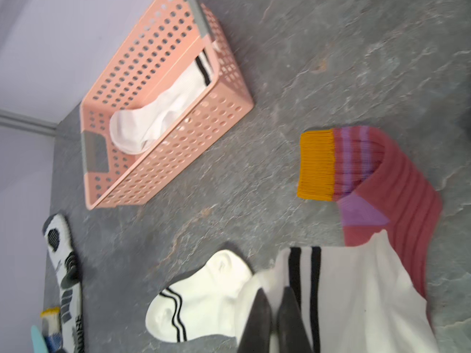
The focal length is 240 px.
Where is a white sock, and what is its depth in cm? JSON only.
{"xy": [191, 310], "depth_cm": 33.1}
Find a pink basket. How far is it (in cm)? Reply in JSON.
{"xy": [179, 29], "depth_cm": 38.3}
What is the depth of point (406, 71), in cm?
24.1
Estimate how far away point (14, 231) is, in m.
0.617
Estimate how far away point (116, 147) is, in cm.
44.3
